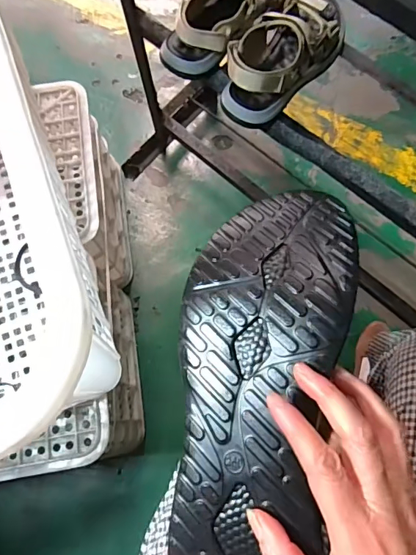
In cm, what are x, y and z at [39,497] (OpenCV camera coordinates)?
(-33.7, 44.1, 91.8)

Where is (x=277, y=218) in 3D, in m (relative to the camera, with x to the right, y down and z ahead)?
(0.049, -0.042, 0.313)

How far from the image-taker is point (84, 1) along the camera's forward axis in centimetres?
125.7

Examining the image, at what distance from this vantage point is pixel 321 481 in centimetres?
23.1

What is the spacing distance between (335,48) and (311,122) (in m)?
0.453

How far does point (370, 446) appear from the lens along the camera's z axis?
0.787ft

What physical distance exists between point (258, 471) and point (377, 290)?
2.415 ft

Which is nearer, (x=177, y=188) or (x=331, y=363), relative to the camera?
(x=331, y=363)

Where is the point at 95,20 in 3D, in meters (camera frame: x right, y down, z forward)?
(-0.320, -0.728, 1.235)

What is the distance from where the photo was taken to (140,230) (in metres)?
1.094

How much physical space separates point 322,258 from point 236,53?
17.87 inches

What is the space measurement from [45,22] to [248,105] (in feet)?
2.919

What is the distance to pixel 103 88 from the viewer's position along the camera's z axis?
3.846ft

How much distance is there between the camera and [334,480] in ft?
0.753

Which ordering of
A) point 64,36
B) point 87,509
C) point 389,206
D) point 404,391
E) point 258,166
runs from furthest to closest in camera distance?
1. point 64,36
2. point 258,166
3. point 87,509
4. point 389,206
5. point 404,391

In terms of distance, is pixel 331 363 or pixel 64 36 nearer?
pixel 331 363

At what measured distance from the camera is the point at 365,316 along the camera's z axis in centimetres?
101.9

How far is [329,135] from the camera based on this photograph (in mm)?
1134

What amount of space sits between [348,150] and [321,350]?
96.4 cm

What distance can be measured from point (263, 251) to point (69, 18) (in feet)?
4.095

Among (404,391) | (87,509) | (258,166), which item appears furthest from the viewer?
(258,166)

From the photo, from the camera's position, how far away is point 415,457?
0.460 meters
